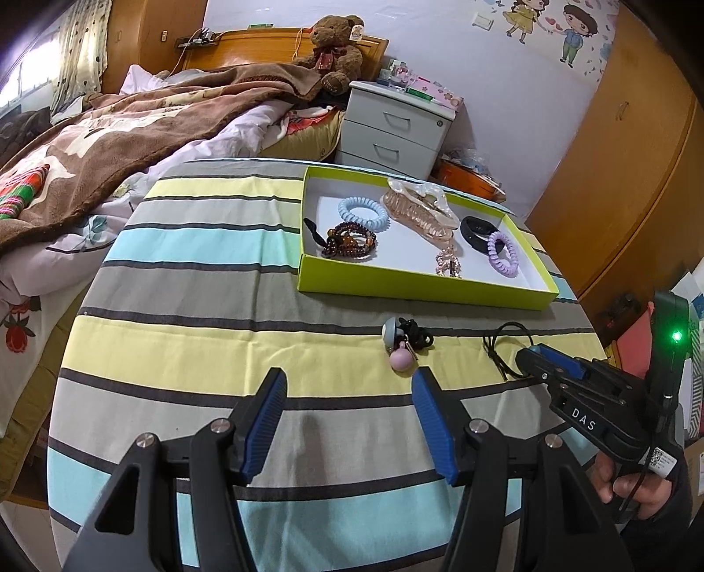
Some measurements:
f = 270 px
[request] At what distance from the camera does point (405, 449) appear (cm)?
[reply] Close to 14.1 centimetres.
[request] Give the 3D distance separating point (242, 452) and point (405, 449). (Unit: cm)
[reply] That's roughly 10.7 centimetres.
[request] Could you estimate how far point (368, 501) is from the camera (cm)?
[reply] 11.7 centimetres.
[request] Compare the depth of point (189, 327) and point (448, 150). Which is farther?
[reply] Point (448, 150) lies farther out.
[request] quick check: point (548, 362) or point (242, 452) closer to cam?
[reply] Point (242, 452) is closest.
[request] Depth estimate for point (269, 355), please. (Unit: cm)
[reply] Point (269, 355) sits about 15.8 centimetres away.
